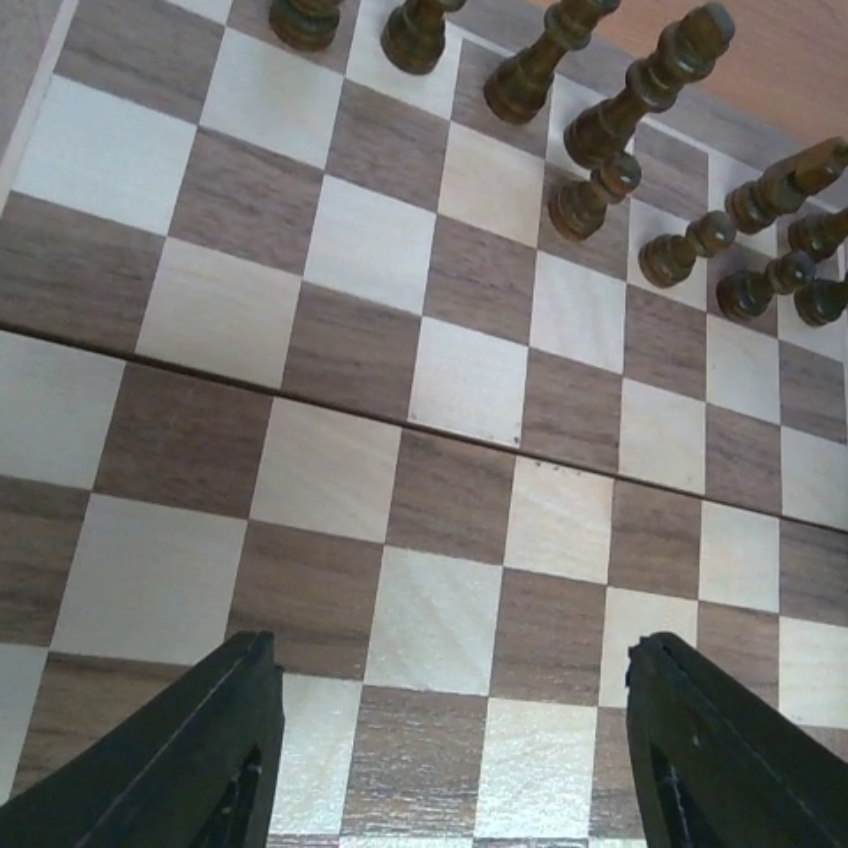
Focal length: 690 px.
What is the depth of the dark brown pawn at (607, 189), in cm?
18.8
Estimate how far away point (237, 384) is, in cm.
15.1
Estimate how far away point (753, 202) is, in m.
0.221
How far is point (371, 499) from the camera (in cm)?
15.8
